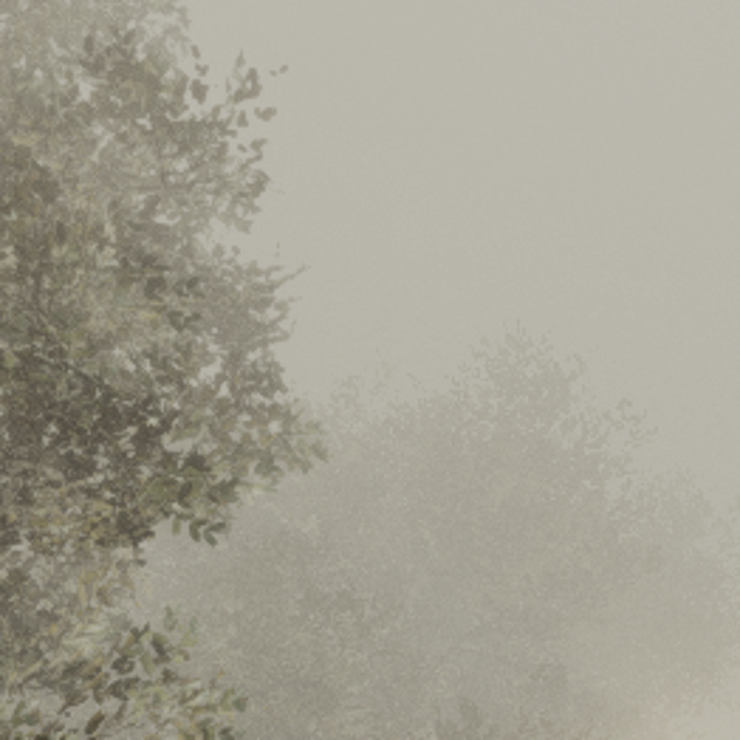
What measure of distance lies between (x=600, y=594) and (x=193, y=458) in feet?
62.1

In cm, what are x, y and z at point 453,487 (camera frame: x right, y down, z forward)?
(213, 301, 2164)

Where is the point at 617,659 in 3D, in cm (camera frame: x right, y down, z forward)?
(880, 1038, 2982)

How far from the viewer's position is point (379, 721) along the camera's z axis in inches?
823

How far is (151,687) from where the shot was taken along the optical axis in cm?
705

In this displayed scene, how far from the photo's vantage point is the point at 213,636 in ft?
61.3

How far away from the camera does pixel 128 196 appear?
368 inches

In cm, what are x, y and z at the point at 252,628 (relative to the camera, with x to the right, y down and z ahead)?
(-231, 549, 1860)

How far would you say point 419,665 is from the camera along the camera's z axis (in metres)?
20.4

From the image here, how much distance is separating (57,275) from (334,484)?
17313mm

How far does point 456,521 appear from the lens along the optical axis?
71.7 feet

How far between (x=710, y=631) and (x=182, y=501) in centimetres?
2834

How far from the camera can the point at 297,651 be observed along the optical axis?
19.4 m

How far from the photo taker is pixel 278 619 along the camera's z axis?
1892 cm

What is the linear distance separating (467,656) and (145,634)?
786 inches

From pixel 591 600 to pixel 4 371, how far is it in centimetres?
1917

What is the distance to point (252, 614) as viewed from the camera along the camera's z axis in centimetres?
1848

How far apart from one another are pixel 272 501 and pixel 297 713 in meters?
6.30
